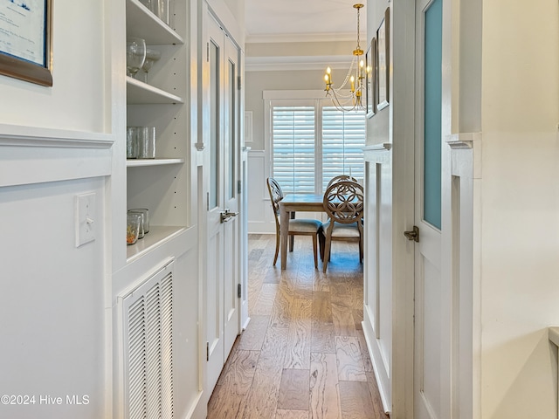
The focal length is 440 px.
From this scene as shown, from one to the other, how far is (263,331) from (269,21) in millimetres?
3881

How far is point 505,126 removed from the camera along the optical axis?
1.00m

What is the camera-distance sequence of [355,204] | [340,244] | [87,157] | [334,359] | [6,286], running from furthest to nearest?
[340,244]
[355,204]
[334,359]
[87,157]
[6,286]

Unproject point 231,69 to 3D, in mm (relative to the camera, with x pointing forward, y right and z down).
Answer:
(2840, -307, -904)

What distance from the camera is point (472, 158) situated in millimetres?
1017

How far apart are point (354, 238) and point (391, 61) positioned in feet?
9.90

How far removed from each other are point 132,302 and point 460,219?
92cm

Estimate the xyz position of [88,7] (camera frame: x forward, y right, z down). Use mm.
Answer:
(1021, -442, -468)

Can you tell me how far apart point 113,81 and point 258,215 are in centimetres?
595

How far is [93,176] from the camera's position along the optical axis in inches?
40.4

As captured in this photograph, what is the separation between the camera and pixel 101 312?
1.10m

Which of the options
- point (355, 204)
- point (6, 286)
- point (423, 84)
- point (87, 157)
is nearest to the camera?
point (6, 286)

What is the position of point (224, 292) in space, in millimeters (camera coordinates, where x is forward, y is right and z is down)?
(2598, -327, 492)

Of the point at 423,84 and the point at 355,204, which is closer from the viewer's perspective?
the point at 423,84

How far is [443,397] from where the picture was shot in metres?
1.32

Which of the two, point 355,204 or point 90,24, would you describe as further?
point 355,204

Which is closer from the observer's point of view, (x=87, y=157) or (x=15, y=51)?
(x=15, y=51)

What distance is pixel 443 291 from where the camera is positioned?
1306 mm

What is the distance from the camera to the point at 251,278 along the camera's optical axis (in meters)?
4.57

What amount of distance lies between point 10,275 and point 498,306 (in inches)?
39.9

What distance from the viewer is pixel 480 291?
1.03 m

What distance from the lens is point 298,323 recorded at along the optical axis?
3.32 m

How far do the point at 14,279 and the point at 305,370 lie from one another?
2.06 meters
